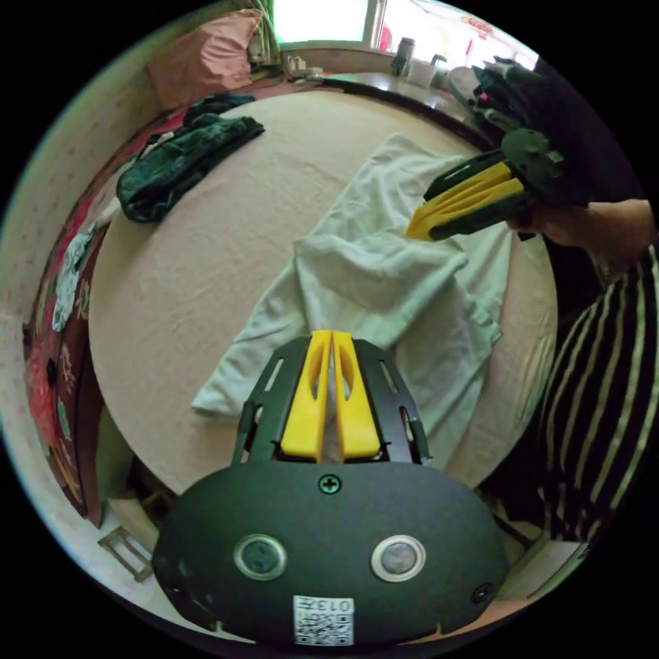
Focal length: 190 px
Tell me the distance from the viewpoint to the white t-shirt near 410,303.
A) 67 cm
B) 17 cm
C) 8 cm
D) 34 cm
Answer: B)
Distance of the pink bed near 198,274 from the lens?
A) 18 cm
B) 57 cm
C) 10 cm
D) 32 cm
Answer: A)
Verify: the point at 290,163 has smaller depth from the camera than the point at 412,358.
A) No
B) Yes
Answer: A)
